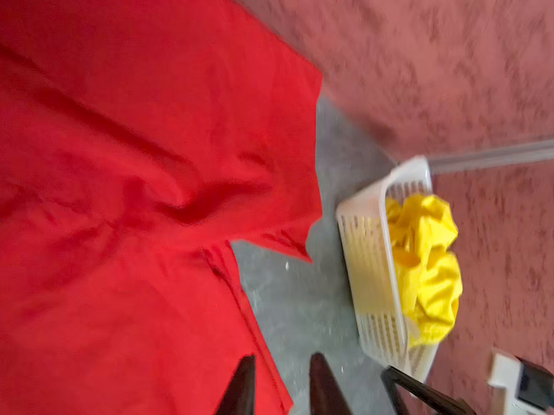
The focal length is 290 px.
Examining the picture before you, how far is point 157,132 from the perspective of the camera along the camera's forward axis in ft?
0.907

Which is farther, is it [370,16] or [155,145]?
[370,16]

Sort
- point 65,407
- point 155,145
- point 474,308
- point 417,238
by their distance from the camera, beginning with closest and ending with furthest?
point 65,407 → point 155,145 → point 417,238 → point 474,308

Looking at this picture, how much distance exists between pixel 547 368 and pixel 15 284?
0.849 meters

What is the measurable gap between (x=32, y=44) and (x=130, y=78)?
68 millimetres

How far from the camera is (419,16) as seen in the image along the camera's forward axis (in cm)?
36.1

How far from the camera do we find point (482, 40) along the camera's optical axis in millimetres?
385

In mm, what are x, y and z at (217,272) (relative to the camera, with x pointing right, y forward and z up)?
(-62, 304, -64)

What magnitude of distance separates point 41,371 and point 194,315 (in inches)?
4.63

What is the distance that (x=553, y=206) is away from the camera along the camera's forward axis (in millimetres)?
610

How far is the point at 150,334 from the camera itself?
0.859ft

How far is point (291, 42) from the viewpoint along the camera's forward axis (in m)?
0.438

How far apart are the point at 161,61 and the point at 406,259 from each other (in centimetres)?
39.9

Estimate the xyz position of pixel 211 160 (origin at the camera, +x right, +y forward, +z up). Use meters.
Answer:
(-0.071, 0.318, 0.049)

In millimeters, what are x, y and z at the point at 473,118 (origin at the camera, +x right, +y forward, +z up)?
(397, 571, 168)

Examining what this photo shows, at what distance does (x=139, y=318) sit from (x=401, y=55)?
46.7 cm

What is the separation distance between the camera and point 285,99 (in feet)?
1.368

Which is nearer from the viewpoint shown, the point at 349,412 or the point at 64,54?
the point at 349,412

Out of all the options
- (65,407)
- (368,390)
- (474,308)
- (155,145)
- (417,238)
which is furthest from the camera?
(474,308)

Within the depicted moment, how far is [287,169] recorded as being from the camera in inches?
16.07

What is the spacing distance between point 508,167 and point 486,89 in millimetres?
299

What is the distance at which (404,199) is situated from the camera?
61.8cm

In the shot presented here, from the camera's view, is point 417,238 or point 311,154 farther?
point 417,238
